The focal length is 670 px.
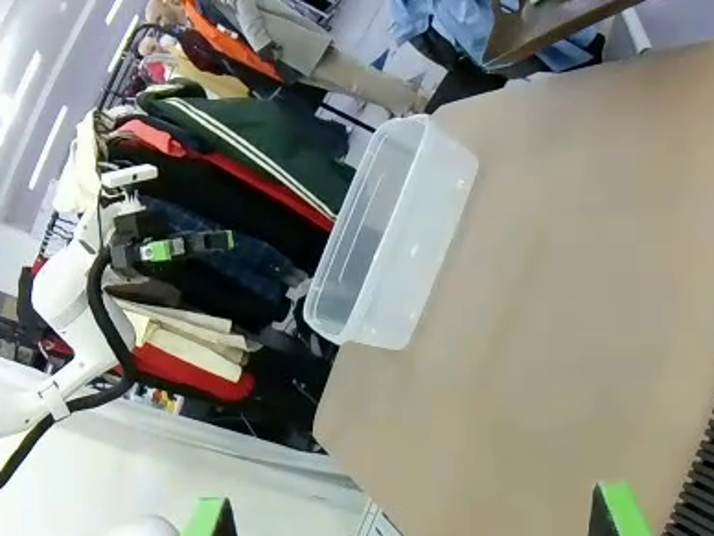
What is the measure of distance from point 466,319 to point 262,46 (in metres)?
2.739

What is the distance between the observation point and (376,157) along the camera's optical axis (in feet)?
3.247

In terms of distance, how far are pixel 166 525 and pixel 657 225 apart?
2.680ft

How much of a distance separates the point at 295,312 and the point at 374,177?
1422 mm

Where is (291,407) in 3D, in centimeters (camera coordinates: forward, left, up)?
(245.0, 24.9, -52.3)

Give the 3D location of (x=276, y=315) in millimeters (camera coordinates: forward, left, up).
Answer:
(2154, 262, -154)

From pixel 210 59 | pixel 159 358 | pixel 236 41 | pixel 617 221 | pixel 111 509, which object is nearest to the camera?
pixel 617 221

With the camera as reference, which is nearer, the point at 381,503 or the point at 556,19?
the point at 556,19

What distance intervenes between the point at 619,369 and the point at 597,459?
80 millimetres

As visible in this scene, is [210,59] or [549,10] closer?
[549,10]

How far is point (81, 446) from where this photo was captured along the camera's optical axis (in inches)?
72.72

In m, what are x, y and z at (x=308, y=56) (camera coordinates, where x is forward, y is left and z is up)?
(3.239, 0.254, 1.070)

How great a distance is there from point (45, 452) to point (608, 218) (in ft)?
5.858

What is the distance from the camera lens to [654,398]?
0.481 metres

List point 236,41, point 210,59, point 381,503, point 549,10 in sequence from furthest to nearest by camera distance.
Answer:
point 210,59 > point 236,41 > point 381,503 > point 549,10

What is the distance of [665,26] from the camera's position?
1913mm

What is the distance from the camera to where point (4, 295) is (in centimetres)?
619.0

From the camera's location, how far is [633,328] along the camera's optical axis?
533mm

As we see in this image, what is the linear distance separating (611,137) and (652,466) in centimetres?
35.9

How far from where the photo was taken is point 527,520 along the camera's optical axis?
0.558m

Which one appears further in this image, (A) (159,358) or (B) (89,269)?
(A) (159,358)

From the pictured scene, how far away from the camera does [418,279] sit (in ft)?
2.863

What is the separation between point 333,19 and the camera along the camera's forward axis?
6.488 metres
